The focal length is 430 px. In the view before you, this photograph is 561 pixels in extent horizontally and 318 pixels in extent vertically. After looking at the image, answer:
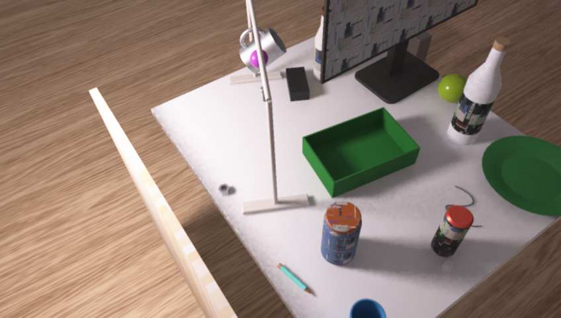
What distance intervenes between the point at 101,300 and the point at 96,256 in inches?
7.56

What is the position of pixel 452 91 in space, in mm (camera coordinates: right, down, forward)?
(477, -188, 1196)

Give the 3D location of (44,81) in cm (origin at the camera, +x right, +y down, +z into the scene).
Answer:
(-130.5, -42.6, 238.9)

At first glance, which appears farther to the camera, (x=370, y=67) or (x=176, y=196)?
(x=176, y=196)

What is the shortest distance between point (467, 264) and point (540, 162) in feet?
1.23

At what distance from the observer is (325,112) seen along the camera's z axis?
1.24 metres

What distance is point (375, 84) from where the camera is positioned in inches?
50.94

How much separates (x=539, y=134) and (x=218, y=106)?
63.26 inches

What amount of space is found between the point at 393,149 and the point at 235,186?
42.8 centimetres

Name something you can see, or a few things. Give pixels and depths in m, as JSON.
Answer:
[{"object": "block", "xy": [297, 84], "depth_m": 1.269}, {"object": "jar", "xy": [341, 232], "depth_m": 0.832}, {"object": "mug", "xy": [266, 46], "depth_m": 1.004}, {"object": "monitor", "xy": [379, 34], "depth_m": 1.128}]

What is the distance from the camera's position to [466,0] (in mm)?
1278

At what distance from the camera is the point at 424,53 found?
88.95 inches

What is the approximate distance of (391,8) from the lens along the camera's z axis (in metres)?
1.09

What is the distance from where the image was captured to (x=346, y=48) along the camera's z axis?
3.562 feet

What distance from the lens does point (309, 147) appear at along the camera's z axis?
3.532 ft

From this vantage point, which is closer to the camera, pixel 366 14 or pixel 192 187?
pixel 366 14

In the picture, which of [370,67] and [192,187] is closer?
[370,67]

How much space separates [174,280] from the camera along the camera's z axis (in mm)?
1632
